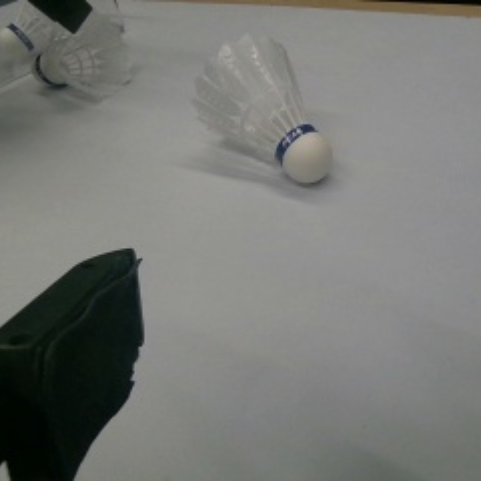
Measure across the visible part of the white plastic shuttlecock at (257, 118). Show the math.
Physical span ≈ 4.7 cm
Edge pixels: (223, 135), (301, 99)
Apparent span = √((301 - 223)² + (135 - 99)²) = 86 px
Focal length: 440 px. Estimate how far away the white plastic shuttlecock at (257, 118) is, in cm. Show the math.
Depth = focal length · physical span / apparent span = 440 · 4.7 / 86 = 24.0 cm
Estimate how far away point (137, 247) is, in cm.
20.5
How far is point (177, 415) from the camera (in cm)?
14.3
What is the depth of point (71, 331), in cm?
6.5
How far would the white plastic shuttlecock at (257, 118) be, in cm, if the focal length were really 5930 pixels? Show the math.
Depth = focal length · physical span / apparent span = 5930 · 4.7 / 86 = 324.1 cm
